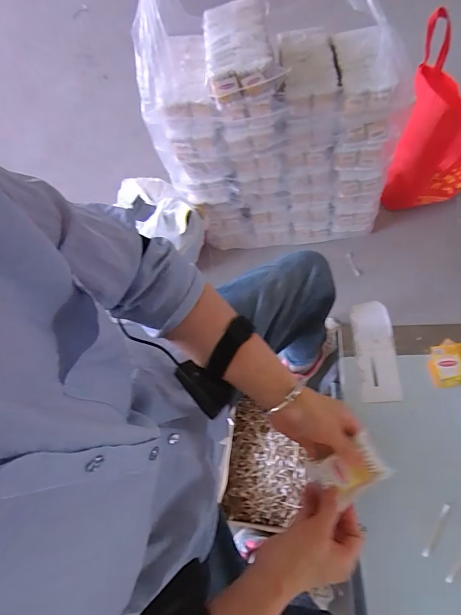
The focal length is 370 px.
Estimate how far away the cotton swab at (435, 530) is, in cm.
50.1
